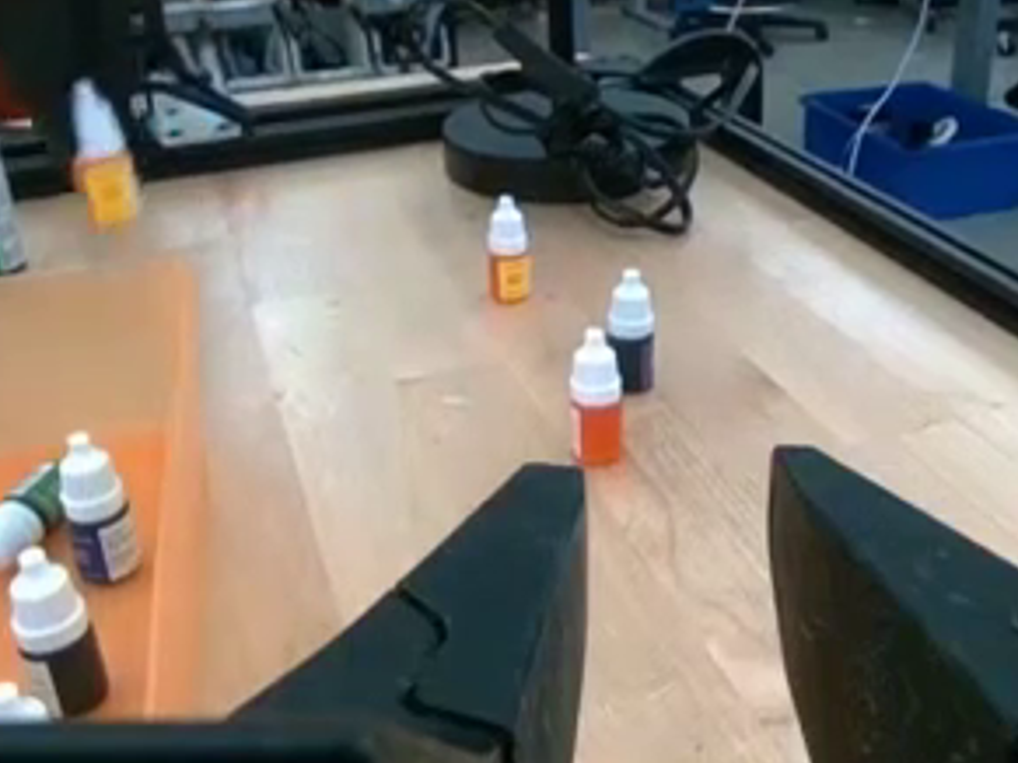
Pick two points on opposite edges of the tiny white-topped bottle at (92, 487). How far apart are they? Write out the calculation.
Physical size ≈ 4.7 cm
Endpoints: (81, 435), (113, 582)
Size in pixels = √((113 − 81)² + (582 − 435)²) = 150 px
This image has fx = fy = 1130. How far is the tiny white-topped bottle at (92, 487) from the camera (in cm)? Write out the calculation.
Distance from the camera = focal length × physical size / size in pixels = 1130 × 4.7 / 150 = 35.4 cm
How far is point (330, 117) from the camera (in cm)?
74.2
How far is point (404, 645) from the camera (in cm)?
6.6
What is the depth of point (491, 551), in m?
0.080
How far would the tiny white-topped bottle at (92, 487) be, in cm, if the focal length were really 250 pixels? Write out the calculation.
Distance from the camera = focal length × physical size / size in pixels = 250 × 4.7 / 150 = 7.8 cm
